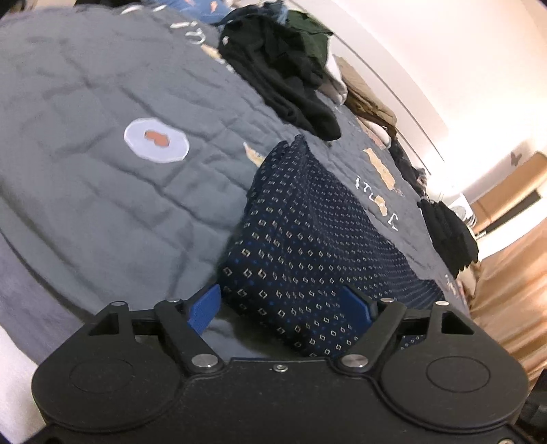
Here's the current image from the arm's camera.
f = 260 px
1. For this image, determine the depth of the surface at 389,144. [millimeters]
1460 millimeters
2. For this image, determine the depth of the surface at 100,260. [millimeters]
130 millimeters
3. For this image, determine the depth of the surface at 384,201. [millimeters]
643 millimeters
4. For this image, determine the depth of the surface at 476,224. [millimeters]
1687 millimeters
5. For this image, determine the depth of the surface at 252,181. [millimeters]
282 millimeters
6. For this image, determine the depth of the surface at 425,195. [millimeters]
1566 millimeters
